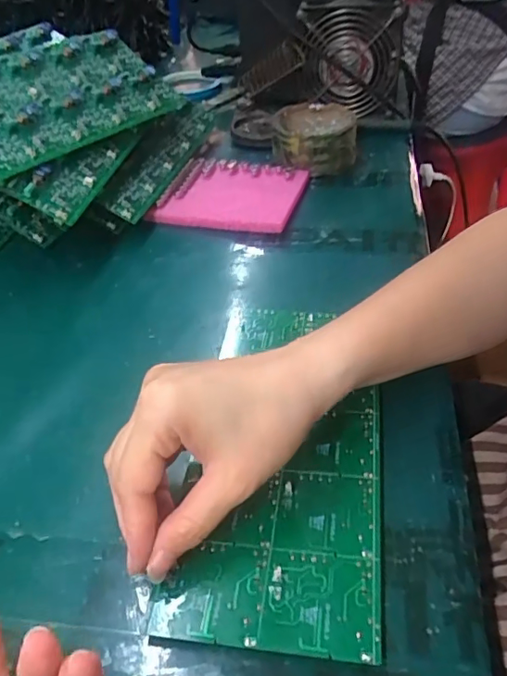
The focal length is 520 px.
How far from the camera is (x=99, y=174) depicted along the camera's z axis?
0.475 m

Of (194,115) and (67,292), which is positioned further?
(194,115)

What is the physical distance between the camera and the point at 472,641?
0.756 ft

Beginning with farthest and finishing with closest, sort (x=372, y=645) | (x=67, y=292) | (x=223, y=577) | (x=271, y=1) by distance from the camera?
(x=271, y=1)
(x=67, y=292)
(x=223, y=577)
(x=372, y=645)

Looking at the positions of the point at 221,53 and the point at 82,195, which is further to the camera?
the point at 221,53

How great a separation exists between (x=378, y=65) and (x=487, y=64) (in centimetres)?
58.2

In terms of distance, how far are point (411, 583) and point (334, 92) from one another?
56.2 cm

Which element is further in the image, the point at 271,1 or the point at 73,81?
the point at 271,1

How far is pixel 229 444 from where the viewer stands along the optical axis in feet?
0.776

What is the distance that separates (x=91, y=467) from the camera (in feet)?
1.026

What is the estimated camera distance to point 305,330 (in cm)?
38.1

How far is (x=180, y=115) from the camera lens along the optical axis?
590 mm

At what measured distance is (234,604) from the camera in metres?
0.243

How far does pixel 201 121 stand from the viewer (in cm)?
61.4

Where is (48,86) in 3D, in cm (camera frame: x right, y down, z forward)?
(-17.8, -21.9, 47.3)

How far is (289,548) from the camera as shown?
26.1 centimetres

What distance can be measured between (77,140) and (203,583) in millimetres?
377

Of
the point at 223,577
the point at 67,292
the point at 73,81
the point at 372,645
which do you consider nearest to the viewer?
the point at 372,645

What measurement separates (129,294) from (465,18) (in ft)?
3.164

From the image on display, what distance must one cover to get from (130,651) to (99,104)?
44.5 cm

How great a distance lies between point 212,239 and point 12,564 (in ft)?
1.029

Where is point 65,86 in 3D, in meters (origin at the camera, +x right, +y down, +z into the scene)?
(-0.167, -0.223, 0.482)

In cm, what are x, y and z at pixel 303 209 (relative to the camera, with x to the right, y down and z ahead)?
(4.9, -12.3, 50.7)
